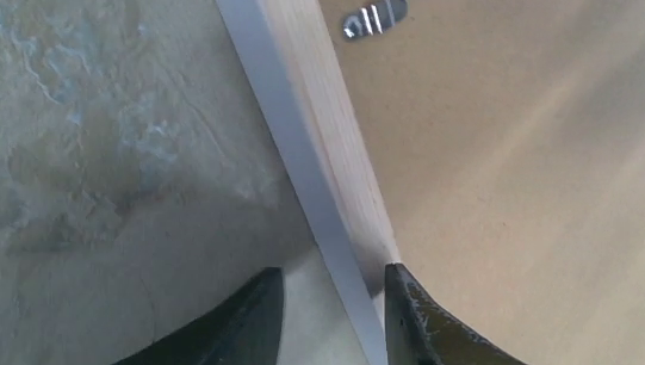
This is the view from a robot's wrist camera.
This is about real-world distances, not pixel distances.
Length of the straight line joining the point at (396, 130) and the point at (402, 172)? ~1.4 cm.
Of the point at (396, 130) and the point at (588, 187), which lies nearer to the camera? The point at (396, 130).
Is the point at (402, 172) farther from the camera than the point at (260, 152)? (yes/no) Yes.
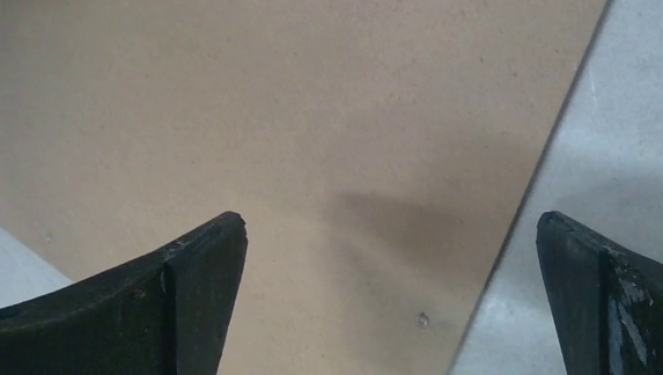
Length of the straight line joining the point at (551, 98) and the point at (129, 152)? ~18.4 cm.
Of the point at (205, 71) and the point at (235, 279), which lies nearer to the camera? The point at (235, 279).
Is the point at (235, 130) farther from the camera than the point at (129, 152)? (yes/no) No.
